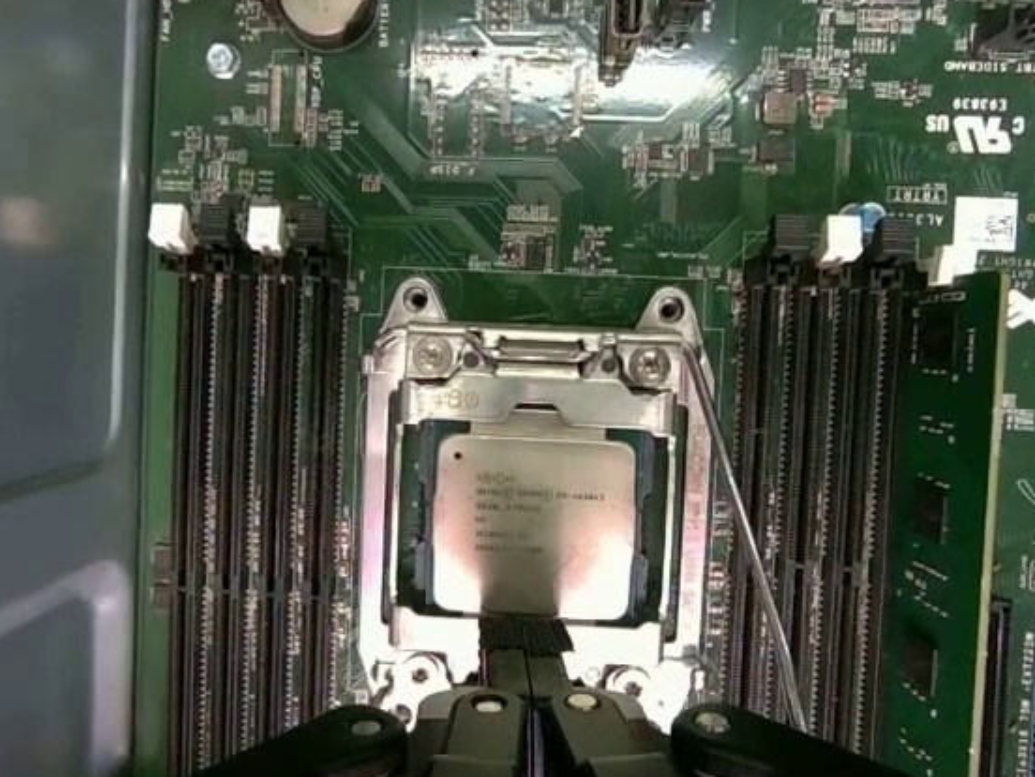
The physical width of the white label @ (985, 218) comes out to 0.013 meters.
